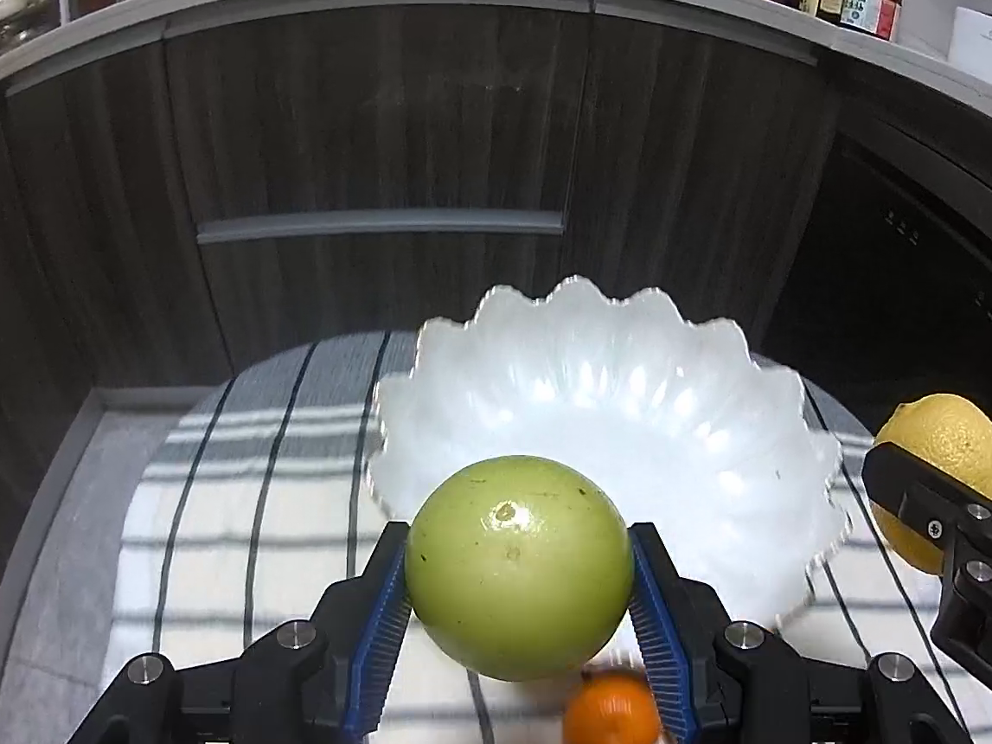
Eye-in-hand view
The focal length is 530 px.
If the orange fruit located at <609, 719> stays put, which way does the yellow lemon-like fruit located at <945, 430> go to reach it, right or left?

left

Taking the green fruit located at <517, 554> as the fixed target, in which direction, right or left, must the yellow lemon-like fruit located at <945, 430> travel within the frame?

left

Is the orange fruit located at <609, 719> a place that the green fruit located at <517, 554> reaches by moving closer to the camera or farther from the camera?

farther

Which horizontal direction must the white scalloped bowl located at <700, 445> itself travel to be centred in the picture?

left

